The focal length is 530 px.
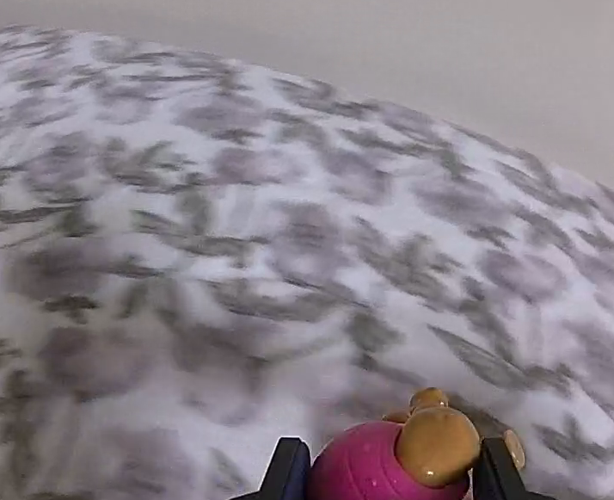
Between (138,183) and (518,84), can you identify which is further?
(518,84)

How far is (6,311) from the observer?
0.28 metres

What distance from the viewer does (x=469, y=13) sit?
0.41 meters

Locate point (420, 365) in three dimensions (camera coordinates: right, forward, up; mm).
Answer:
(64, 290, -65)

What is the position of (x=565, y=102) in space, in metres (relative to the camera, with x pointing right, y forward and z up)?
(0.228, 0.427, 0.140)

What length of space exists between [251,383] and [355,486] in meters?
0.18

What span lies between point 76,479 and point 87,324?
0.09m

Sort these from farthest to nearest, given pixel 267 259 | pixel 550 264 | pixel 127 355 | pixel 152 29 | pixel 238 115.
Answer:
1. pixel 152 29
2. pixel 238 115
3. pixel 550 264
4. pixel 267 259
5. pixel 127 355

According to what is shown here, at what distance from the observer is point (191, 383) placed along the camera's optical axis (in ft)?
0.88

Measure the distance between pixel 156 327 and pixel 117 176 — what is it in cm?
13.5

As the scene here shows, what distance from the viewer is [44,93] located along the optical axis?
433 millimetres

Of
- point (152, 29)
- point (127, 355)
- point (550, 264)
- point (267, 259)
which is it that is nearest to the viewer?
point (127, 355)

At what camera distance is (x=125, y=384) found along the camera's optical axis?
10.33 inches

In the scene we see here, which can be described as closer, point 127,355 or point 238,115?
point 127,355

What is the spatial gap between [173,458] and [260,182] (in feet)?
0.67

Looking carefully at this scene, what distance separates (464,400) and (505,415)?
0.03 m

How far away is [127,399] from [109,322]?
0.165 ft

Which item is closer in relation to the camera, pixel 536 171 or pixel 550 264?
pixel 550 264

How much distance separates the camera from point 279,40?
476 millimetres

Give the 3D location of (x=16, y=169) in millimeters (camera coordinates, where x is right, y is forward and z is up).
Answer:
(-226, 363, 67)

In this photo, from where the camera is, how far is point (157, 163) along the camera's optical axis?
0.38 m

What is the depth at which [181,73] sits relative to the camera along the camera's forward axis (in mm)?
465

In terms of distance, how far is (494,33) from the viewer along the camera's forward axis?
41.3cm
